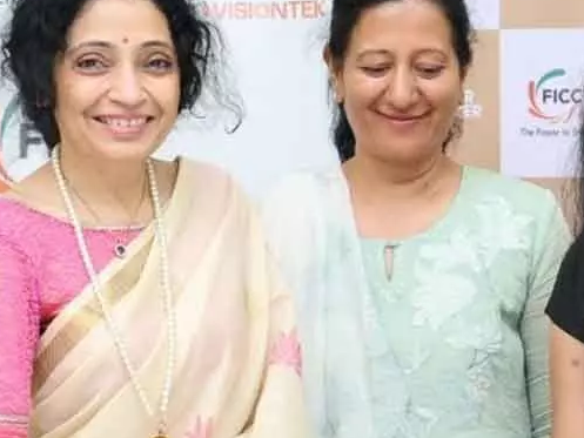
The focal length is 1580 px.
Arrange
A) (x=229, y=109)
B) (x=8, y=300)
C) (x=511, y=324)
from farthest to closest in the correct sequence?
(x=229, y=109)
(x=511, y=324)
(x=8, y=300)

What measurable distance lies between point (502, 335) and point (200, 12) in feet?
2.27

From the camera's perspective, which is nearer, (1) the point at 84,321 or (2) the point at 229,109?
(1) the point at 84,321

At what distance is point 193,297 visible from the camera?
221 cm

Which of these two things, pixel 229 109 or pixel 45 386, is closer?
pixel 45 386

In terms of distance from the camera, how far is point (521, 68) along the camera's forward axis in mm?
3421

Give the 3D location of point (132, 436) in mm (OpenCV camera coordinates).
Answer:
(-215, 293, 2126)

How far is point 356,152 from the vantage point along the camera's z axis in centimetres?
262

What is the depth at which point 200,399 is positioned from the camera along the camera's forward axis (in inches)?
85.3

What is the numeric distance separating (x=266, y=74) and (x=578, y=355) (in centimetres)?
149

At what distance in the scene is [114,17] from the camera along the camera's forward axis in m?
2.23

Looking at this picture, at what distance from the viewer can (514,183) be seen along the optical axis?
8.46ft

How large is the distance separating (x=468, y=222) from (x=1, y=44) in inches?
30.1

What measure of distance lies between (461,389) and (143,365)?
53cm

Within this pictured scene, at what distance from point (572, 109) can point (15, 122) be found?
123cm

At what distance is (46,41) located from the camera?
2230 millimetres

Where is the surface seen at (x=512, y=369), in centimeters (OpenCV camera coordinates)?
(34, 23, 243)

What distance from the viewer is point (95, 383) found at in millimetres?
2136

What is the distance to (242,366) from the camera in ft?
7.28

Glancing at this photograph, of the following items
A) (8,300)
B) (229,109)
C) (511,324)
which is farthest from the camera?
(229,109)

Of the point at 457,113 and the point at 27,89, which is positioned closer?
the point at 27,89

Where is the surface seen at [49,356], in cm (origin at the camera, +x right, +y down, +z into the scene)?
(-33, 19, 214)

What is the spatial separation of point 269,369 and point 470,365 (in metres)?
0.36
